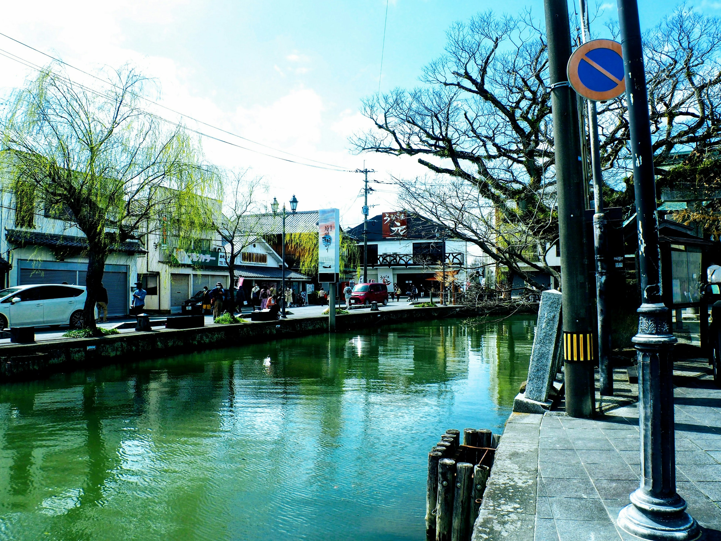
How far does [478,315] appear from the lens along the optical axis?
42.2ft

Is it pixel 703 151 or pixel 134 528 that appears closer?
pixel 134 528

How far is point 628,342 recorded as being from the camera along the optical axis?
10401 mm

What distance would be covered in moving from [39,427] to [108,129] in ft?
29.4

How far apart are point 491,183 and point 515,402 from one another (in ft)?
22.7

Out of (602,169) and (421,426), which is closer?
(421,426)

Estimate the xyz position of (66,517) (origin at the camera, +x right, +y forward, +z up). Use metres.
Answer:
(-2.75, 4.88, -2.31)

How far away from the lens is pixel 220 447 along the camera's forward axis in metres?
6.85

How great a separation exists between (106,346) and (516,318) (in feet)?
79.6

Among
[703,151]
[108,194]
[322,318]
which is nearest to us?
[703,151]

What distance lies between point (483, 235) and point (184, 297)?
24160 mm

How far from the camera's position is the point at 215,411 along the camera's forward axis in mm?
8792

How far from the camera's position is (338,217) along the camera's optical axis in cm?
2467

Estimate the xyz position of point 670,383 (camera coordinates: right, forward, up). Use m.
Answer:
(1.61, 2.73, -0.59)

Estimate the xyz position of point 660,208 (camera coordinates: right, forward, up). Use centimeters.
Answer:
(848, 1487, 175)

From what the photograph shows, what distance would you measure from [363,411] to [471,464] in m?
4.76

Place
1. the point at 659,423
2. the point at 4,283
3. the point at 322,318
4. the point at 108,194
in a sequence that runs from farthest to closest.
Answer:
1. the point at 322,318
2. the point at 4,283
3. the point at 108,194
4. the point at 659,423

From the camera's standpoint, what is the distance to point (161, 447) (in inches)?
270

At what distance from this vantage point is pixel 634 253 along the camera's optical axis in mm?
9749

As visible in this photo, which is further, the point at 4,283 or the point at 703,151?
the point at 4,283

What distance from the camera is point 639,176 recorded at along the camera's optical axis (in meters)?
2.89

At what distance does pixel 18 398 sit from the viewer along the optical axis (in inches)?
383

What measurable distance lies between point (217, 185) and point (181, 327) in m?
4.90
